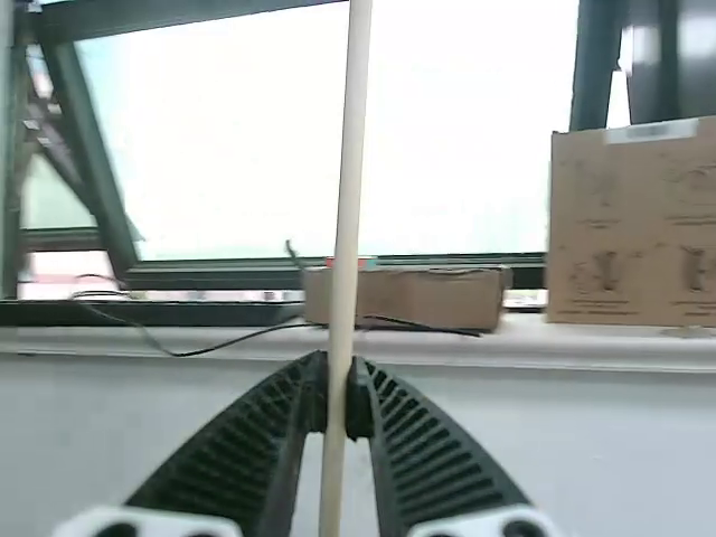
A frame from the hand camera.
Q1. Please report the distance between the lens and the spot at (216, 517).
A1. Close to 76 mm.

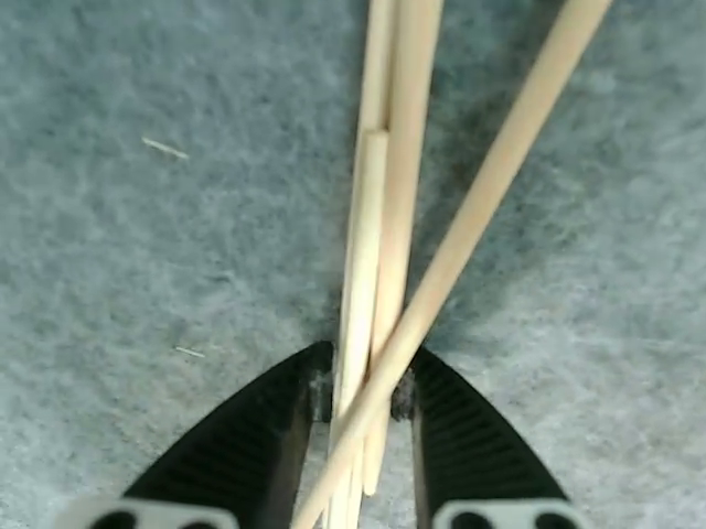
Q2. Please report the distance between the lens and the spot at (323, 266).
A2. Close to 108 mm.

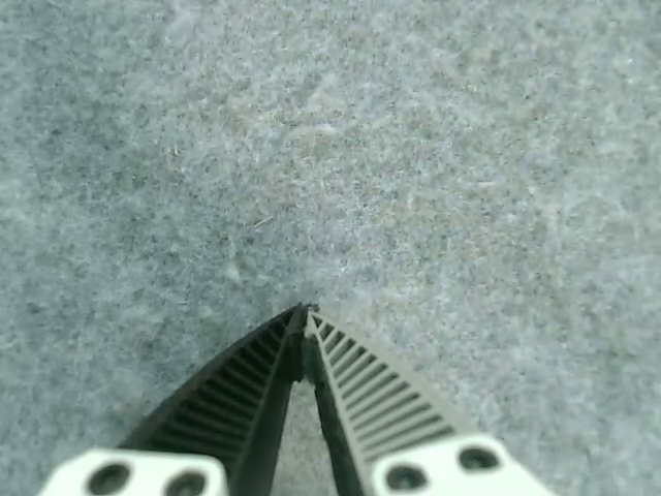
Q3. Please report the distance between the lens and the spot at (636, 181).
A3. Close to 138 mm.

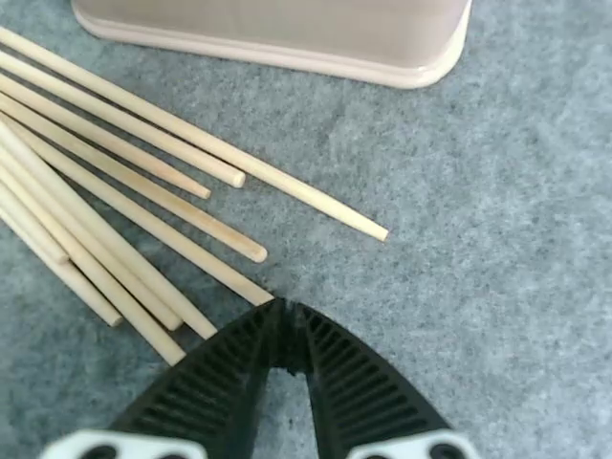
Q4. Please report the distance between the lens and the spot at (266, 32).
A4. Close to 140 mm.

